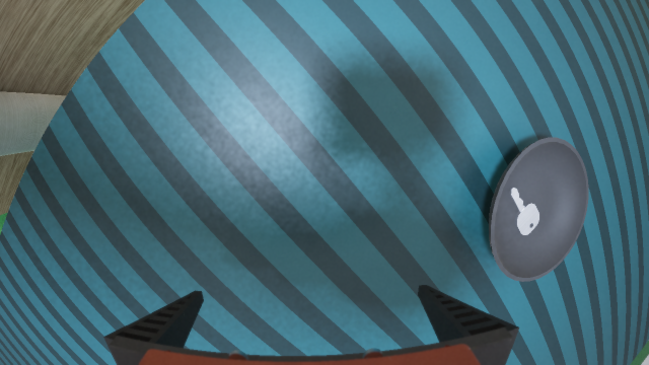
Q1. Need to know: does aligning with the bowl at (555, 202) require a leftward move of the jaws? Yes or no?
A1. No.

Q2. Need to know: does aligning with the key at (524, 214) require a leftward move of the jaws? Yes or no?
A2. No.

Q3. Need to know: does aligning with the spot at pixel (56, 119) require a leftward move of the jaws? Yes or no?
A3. Yes.

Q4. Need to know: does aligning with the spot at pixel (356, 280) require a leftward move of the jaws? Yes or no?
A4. No.

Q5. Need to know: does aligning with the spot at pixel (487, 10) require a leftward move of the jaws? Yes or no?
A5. No.

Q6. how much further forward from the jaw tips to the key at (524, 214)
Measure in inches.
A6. 2.3 in.

